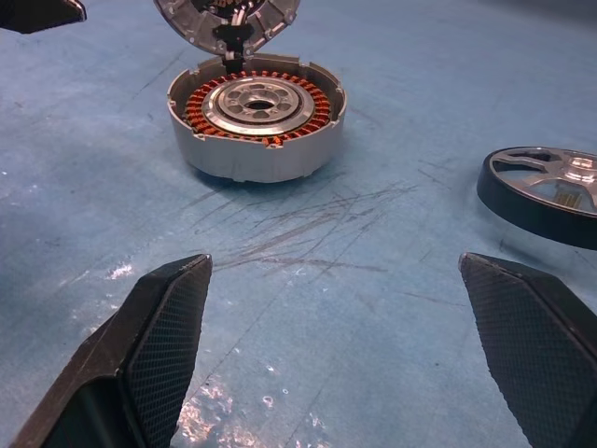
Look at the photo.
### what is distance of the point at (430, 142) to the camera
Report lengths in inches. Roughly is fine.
9

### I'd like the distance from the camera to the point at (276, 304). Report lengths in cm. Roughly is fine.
16

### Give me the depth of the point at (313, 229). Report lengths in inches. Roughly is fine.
7

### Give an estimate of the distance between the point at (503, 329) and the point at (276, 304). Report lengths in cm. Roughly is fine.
9

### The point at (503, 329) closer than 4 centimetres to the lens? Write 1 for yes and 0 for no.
0

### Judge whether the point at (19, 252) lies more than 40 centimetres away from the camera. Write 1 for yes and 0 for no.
0

